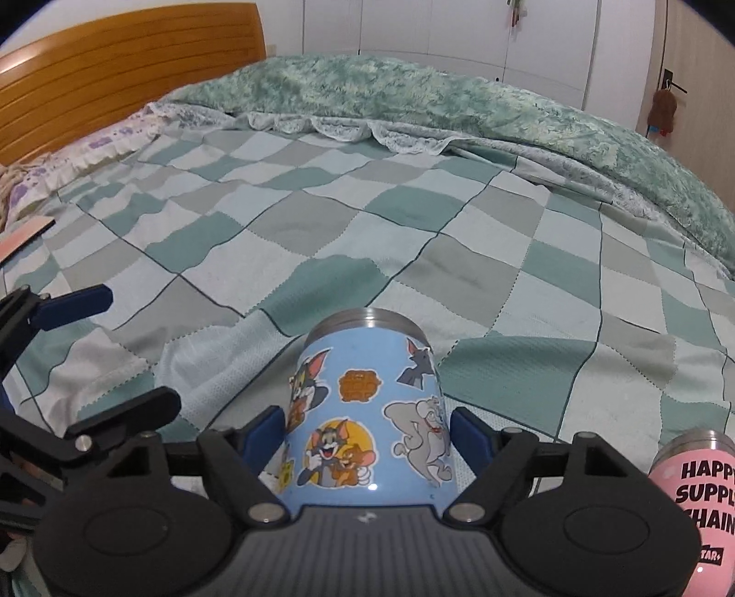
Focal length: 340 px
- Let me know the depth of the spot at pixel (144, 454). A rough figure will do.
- 0.07 m
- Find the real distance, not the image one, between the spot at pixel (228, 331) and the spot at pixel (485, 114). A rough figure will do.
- 0.67 m
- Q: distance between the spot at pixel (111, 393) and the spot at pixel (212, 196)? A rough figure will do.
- 0.36 m
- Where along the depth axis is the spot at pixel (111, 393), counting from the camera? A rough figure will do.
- 0.18 m
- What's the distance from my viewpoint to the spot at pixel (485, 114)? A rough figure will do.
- 0.58 m
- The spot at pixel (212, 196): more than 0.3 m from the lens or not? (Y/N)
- Y
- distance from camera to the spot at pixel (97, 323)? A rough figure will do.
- 0.24 m
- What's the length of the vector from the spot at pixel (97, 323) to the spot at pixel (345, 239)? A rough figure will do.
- 0.27 m
